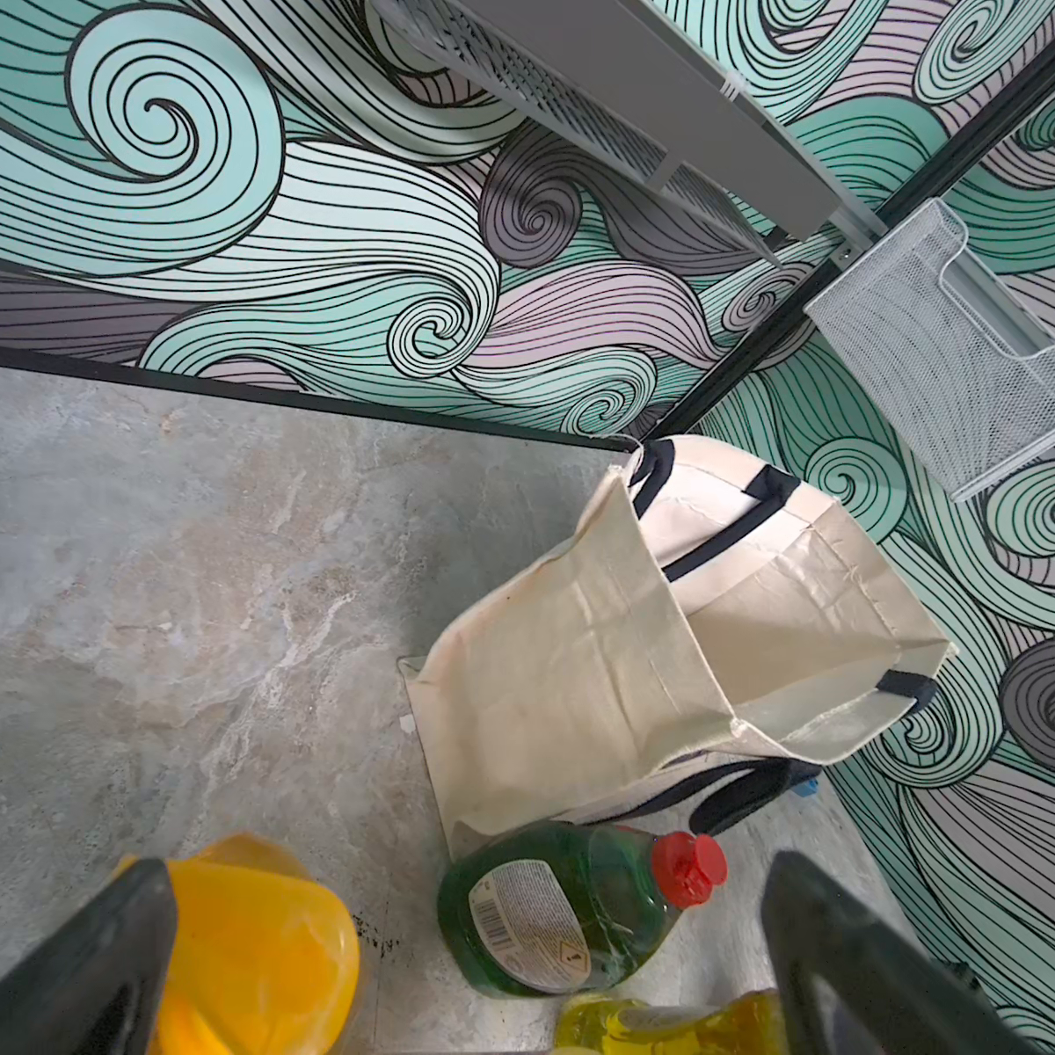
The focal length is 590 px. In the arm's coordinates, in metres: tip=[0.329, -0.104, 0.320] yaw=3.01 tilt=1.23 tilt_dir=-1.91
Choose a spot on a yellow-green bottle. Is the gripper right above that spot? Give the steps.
Yellow-green bottle: at (604, 1023)
Where the gripper would land: (357, 925)
Error right in the picture ≈ 0.256 m
Error up in the picture ≈ 0.002 m
Picture right, in the arm's axes = (cos(yaw), sin(yaw)) = (cos(3.01), sin(3.01)) = (-0.991, 0.131)
Picture up, in the arm's axes = (-sin(yaw), cos(yaw)) = (-0.131, -0.991)
Move = error right × picture right + error up × picture up = 0.256 × (-0.991, 0.131) + 0.002 × (-0.131, -0.991) = (-0.254, 0.032) m
New position = tip + move = (0.329, -0.104) + (-0.254, 0.032) = (0.075, -0.072) m
Length of the move = √((-0.254)² + 0.032²) = 0.256 m
Lined up (within 0.02 m)? 0.256 ≥ 0.02, so no
